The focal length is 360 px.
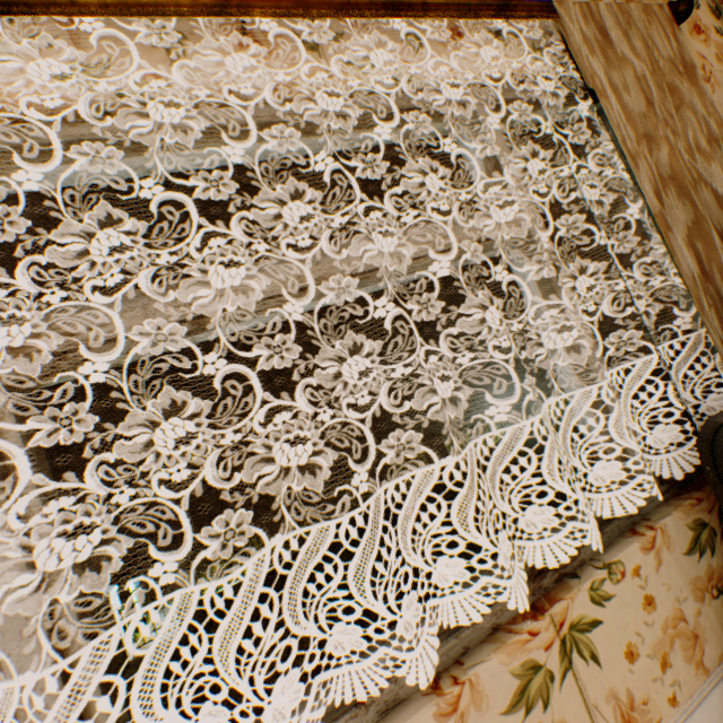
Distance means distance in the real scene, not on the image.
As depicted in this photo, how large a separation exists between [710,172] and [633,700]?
193 centimetres

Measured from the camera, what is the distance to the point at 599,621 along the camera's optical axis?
1062 millimetres

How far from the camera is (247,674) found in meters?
8.70

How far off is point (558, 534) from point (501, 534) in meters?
11.1

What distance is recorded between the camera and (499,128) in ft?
4.64

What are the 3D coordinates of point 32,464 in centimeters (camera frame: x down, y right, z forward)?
(23, -75, 82)

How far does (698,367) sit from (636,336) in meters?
47.2

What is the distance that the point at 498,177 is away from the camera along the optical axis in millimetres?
1403

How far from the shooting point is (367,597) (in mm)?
9594

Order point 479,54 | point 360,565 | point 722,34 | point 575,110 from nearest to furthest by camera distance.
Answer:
point 479,54, point 575,110, point 722,34, point 360,565

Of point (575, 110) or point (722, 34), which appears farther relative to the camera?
point (722, 34)

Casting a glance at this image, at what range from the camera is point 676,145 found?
1.47 m

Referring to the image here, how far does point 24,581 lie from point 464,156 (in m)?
1.85

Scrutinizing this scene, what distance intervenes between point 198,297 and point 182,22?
2.65 ft

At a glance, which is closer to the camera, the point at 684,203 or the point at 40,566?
the point at 40,566

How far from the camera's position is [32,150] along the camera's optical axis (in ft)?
3.03

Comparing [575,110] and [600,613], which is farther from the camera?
[575,110]

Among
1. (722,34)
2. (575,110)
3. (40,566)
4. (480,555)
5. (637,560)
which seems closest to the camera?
(40,566)

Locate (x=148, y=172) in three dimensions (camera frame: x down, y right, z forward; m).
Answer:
(-0.56, -0.63, 1.08)

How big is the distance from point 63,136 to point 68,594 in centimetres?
111

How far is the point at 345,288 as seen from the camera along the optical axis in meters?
1.12

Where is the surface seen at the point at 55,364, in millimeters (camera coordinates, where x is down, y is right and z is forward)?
(7, -729, 862)

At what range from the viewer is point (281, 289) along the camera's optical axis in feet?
3.38
